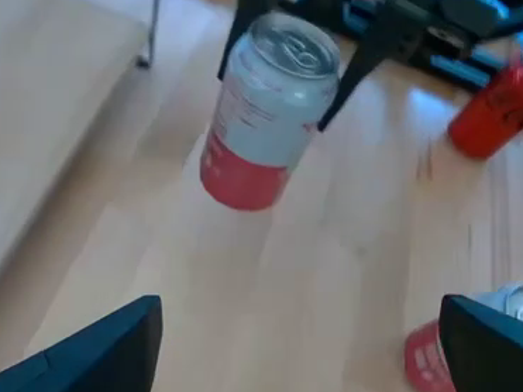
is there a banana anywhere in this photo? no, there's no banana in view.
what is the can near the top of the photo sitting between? it's between two dark gripper-like fingers.
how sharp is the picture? soft and a bit blurry
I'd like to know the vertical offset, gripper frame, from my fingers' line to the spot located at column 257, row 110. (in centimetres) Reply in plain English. Nudge it 3.2 centimeters up.
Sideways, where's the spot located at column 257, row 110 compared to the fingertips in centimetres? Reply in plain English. Close to 0.9 centimeters to the left.
